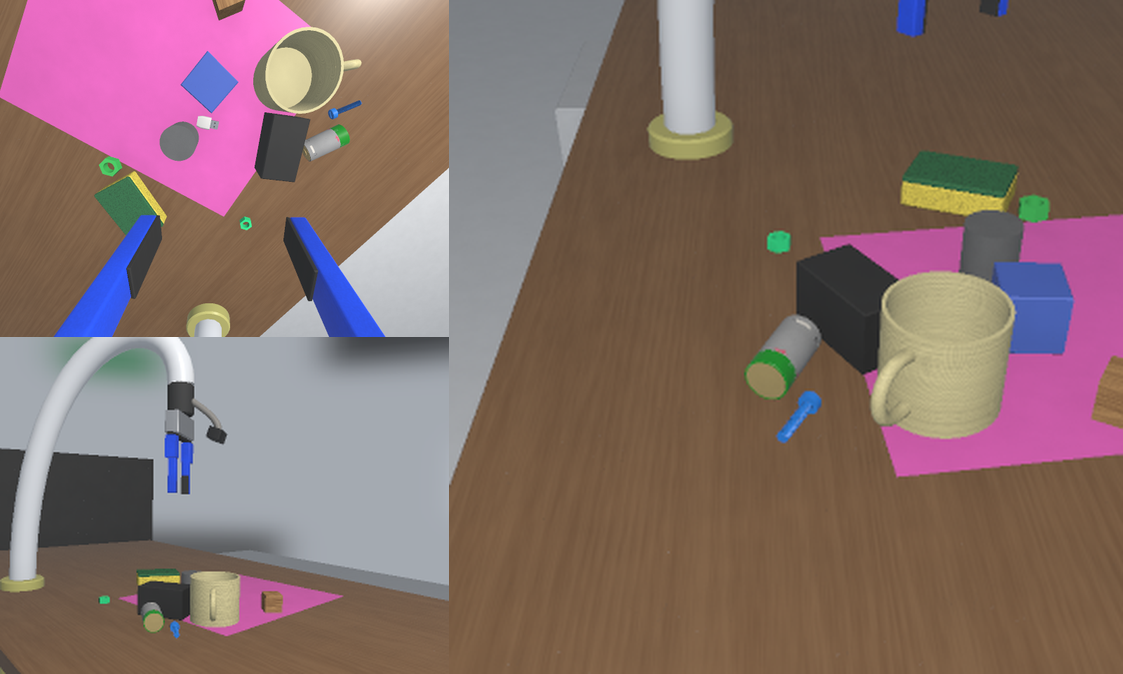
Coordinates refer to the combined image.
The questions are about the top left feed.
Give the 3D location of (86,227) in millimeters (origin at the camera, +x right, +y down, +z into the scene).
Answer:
(-241, 102, 362)

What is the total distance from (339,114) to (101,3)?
36.2cm

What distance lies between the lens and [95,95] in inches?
11.69

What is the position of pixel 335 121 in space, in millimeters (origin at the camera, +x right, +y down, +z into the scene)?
(173, -73, 323)

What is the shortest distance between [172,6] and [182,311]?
532 mm

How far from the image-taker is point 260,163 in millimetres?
301

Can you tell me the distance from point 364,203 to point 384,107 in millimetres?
165

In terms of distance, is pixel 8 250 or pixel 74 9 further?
pixel 8 250

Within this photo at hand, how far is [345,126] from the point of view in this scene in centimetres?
32.6

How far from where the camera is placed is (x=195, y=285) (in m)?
0.41

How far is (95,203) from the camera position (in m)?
0.35

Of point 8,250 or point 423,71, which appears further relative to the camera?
point 8,250

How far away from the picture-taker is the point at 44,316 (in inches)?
16.56

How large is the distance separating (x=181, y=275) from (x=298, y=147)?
323 millimetres

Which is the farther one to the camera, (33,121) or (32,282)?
(32,282)

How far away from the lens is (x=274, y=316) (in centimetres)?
44.8

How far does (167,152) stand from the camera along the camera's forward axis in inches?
10.86
